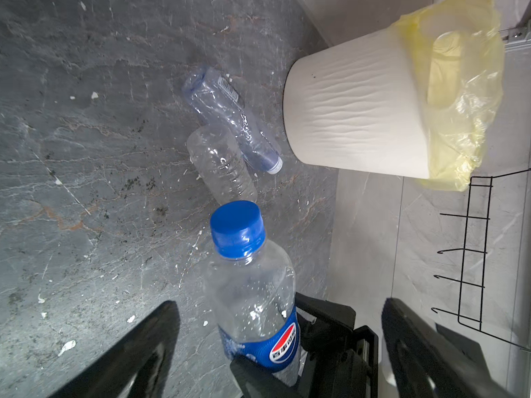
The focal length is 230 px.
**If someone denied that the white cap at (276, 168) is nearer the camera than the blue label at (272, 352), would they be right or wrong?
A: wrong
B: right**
B

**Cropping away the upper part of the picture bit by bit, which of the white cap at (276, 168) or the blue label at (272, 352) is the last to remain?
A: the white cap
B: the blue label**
B

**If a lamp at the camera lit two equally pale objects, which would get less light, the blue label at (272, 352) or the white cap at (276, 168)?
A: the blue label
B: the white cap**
B

